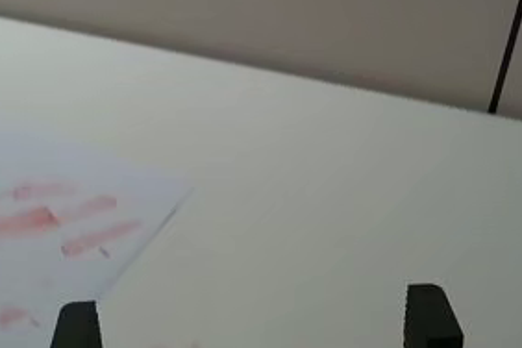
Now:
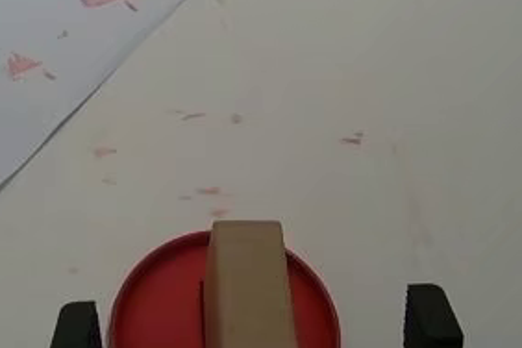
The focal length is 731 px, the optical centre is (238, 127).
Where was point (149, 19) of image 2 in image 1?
[119, 262]
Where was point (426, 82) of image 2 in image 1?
[359, 297]
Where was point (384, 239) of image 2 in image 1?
out of view
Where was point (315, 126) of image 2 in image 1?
out of view
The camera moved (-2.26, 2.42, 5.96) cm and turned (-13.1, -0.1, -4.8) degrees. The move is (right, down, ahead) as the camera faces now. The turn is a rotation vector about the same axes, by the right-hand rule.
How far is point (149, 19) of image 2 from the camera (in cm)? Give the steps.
Same point in image 1: (119, 262)
Lens distortion: small
With the camera's turn undone = (119, 262) rotated by (13.1, 0.1, 4.8) degrees = (118, 83)
Shift in y = 83 − 19 = 64 px
Pixels from centre = 83 − 127 = -44 px
Depth = (focal length × move down − pixels from centre × move ahead) ÷ shift = (731 × 2.42 − (-44) × 5.96) ÷ 64 = (1769.02 − (-262.24)) ÷ 64 = 2031.26 ÷ 64 = 31.7 cm
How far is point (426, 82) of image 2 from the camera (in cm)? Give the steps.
Same point in image 1: (359, 297)
Lens distortion: small
With the camera's turn undone = (359, 297) rotated by (13.1, 0.1, 4.8) degrees = (350, 136)
Shift in x = 350 − 426 = -76 px
Pixels from centre = 350 − 238 = 112 px
Depth = (focal length × move right − pixels from centre × move ahead) ÷ shift = (731 × (-2.26) − 112 × 5.96) ÷ (-76) = (-1652.06 − 667.52) ÷ (-76) = -2319.58 ÷ (-76) = 30.5 cm
